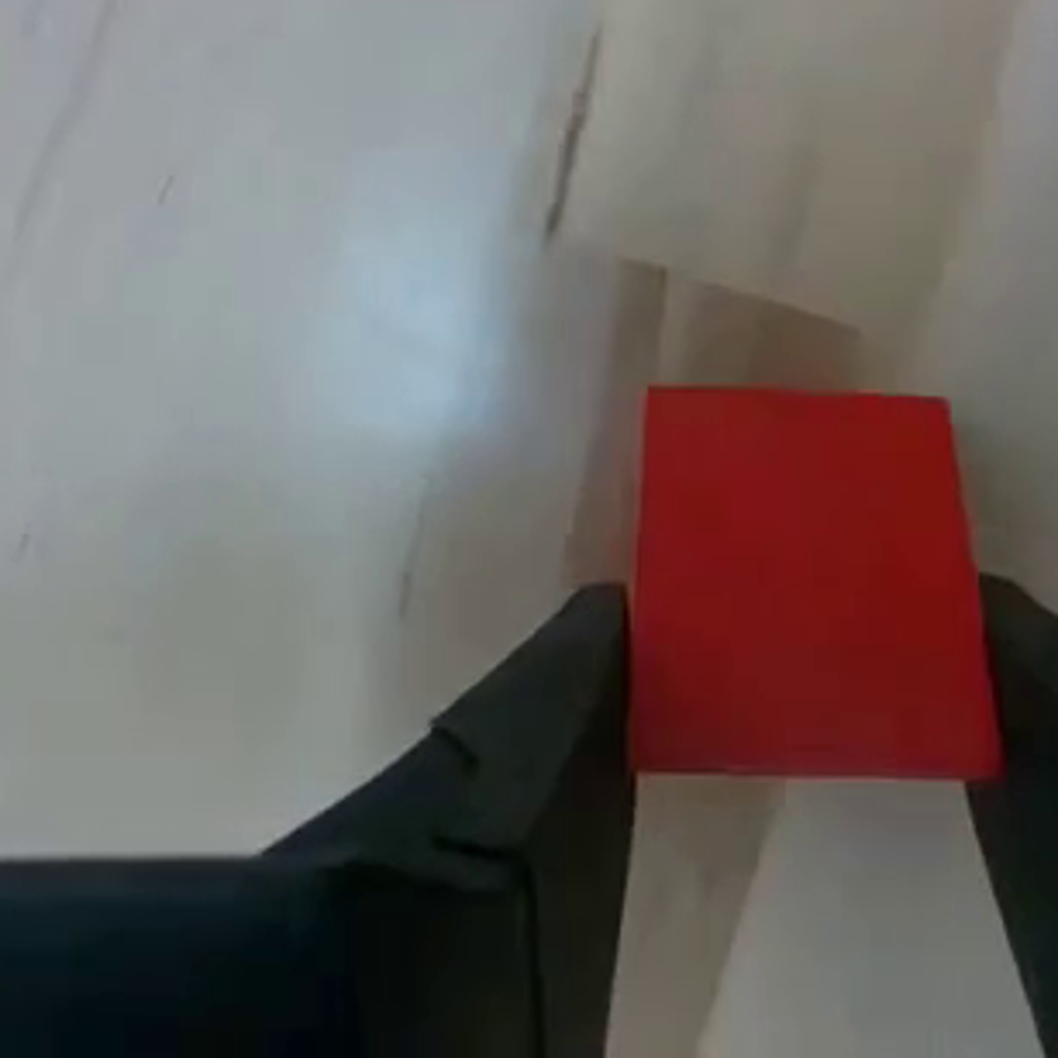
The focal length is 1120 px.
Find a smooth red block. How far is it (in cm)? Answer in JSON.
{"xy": [808, 663], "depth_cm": 9.2}
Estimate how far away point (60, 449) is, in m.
0.11
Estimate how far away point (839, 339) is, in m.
0.12
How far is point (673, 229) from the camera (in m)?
0.11
